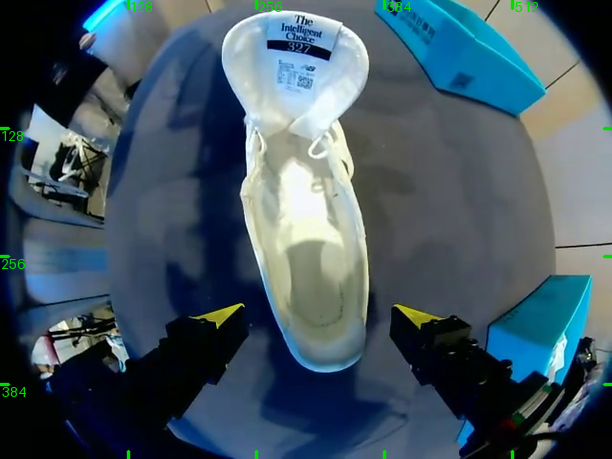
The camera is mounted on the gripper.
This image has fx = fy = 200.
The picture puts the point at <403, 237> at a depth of 0.220 m.
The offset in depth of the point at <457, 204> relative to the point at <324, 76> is 0.137 m.
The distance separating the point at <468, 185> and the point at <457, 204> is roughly 0.040 m.
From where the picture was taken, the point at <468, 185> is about 0.228 m away.
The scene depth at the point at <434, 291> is 0.216 m.
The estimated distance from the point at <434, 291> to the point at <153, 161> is 0.448 m.
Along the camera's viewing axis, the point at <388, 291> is 0.215 m out.
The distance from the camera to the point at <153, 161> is 0.222 m.
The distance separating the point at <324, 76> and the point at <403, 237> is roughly 0.187 m.
